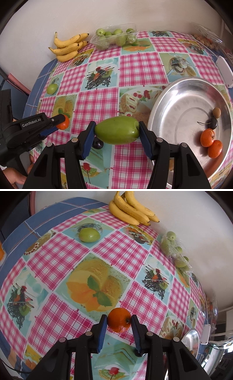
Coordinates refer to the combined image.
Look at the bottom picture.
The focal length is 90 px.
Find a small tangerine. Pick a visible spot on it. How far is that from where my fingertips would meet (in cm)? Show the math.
Where the fingertips would meet: at (118, 316), depth ≈ 13.1 cm
Small tangerine: at (119, 320), depth ≈ 11.1 cm
Ahead = object depth − fingertip depth = 11.1 − 13.1 = -2.0 cm
Right of the fingertips ≈ 0.2 cm
Down from the fingertips ≈ -0.1 cm
Straight-line distance = √(ahead² + right² + down²) = √((-2.0)² + 0.2² + (-0.1)²) = 2.0 cm
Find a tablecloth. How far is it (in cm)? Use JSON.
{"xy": [61, 260], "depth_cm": 15.2}
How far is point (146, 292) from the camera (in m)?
0.20
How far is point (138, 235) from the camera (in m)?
0.25
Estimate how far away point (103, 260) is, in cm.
18.5
